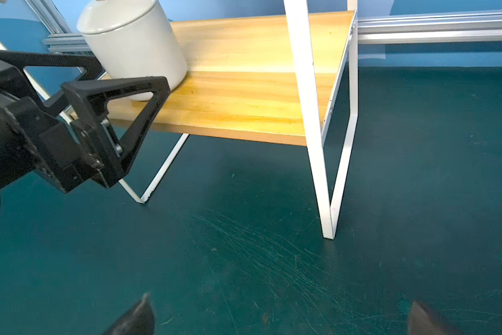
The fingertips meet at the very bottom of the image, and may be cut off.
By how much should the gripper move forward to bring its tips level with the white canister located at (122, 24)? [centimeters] 20.8 centimeters.
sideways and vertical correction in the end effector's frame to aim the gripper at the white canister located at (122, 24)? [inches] Left by 5.4 inches / up by 3.1 inches.
